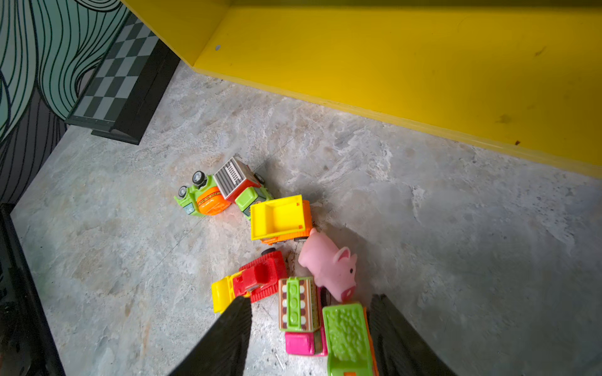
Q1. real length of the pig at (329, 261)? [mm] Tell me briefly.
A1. About 39 millimetres, I think.

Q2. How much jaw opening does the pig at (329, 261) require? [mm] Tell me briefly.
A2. Around 27 millimetres across.

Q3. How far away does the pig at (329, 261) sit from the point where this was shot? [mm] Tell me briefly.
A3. About 139 millimetres.

